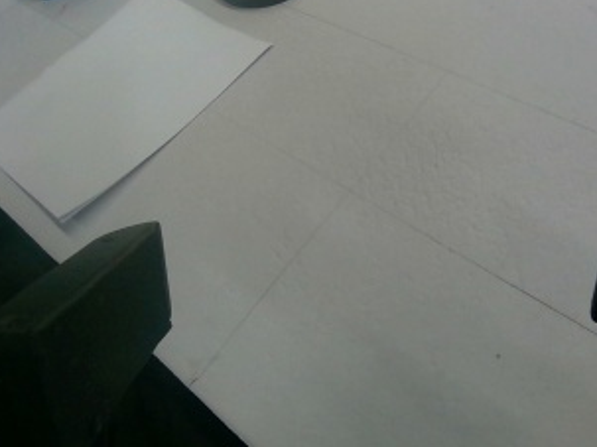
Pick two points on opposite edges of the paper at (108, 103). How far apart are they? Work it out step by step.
True span ≈ 14.7 cm
Edge pixels: (16, 182), (207, 20)
Span in the image = sqrt((207 - 16)^2 + (182 - 20)^2) = 250 px
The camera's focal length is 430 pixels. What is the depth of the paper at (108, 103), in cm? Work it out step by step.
Distance from the camera = focal length * true span / span in the image = 430 * 14.7 / 250 = 25.3 cm
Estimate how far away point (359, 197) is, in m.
0.20
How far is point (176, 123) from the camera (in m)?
0.23
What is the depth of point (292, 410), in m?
0.16
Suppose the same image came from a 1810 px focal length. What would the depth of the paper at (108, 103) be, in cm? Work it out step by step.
Distance from the camera = focal length * true span / span in the image = 1810 * 14.7 / 250 = 106.4 cm
